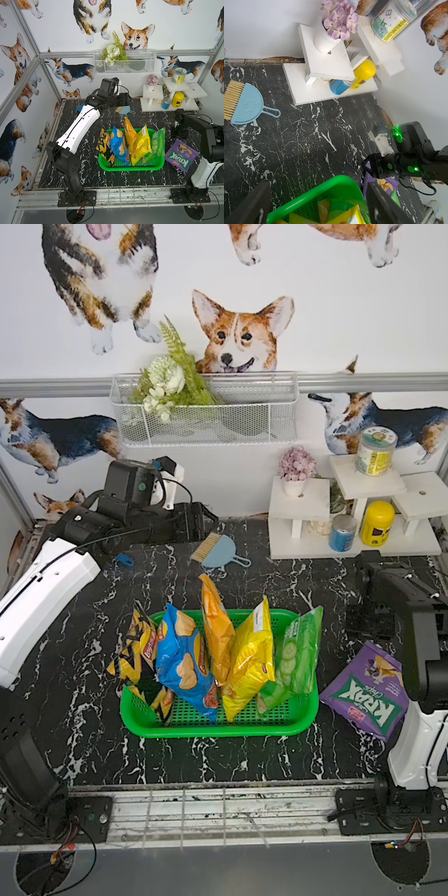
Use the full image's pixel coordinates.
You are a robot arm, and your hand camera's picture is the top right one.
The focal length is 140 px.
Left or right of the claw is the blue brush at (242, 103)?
To center on the blue brush at (242, 103), the arm must translate left.
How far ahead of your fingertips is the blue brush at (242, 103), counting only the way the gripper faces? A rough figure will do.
Depth-wise, along the approach, the blue brush at (242, 103) lies in front of the fingers by 11 in.
